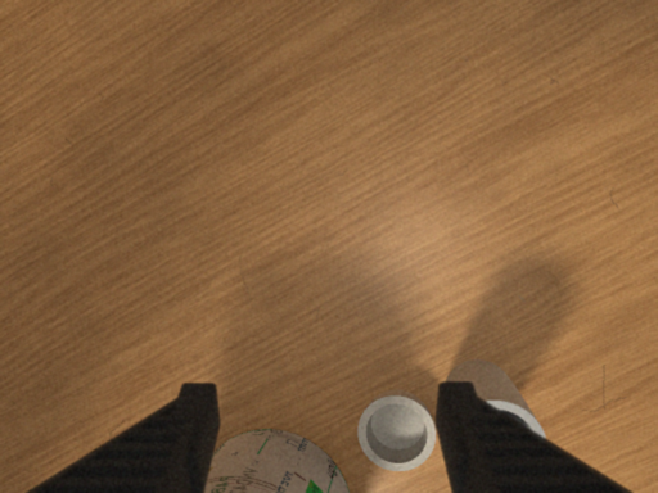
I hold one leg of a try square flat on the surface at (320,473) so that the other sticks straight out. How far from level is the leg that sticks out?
About 0 degrees
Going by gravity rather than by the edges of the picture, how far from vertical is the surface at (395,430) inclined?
About 90 degrees
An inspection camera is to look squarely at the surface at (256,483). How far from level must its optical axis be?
About 0 degrees
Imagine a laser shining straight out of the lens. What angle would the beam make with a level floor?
About 80 degrees
